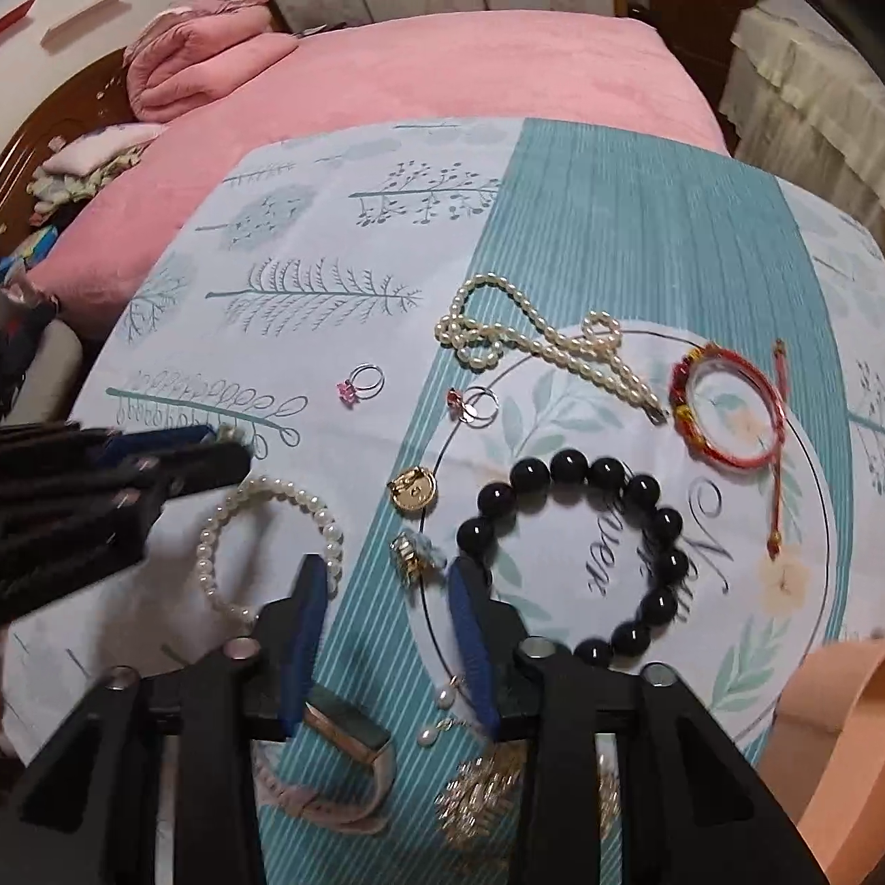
In camera coordinates, the watch at x=341, y=770 has a depth of 14.2 cm.
In terms of distance to the camera, between the gold brooch at x=484, y=797 and the gold round earring at x=412, y=489 the larger belongs to the gold round earring.
The width of the gold round earring at x=412, y=489 is 2.0 cm.
